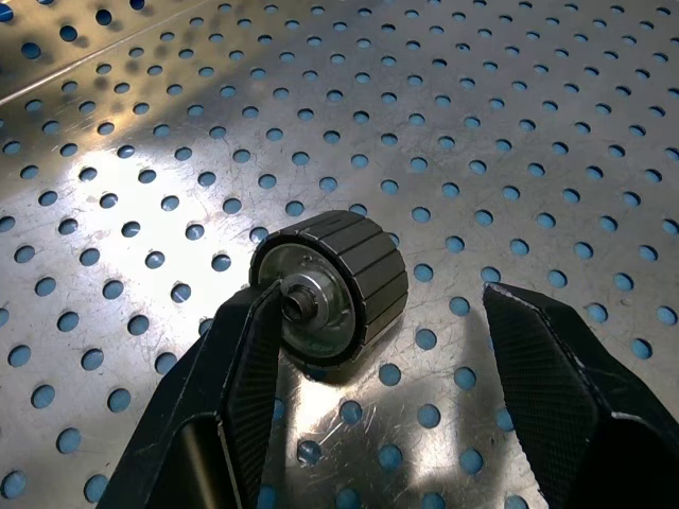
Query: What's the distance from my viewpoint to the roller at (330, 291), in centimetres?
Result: It's 10 centimetres away.
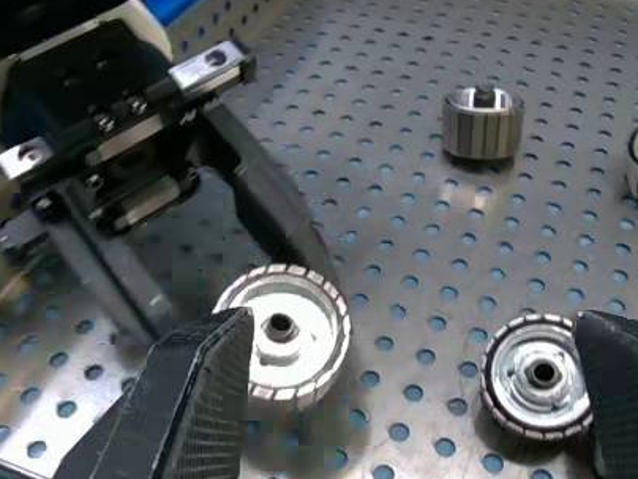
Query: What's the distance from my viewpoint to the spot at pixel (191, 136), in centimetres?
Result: It's 21 centimetres away.
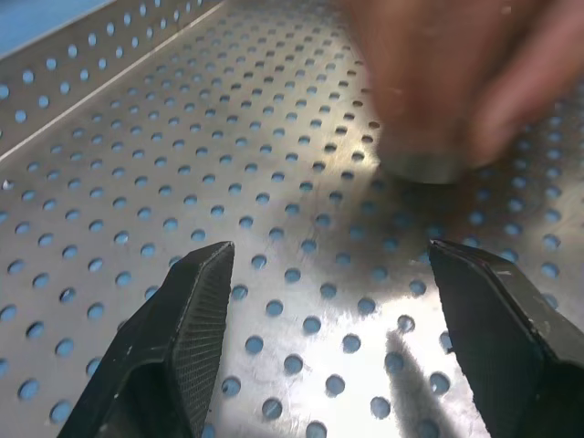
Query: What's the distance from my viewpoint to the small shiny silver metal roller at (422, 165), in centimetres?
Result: It's 16 centimetres away.
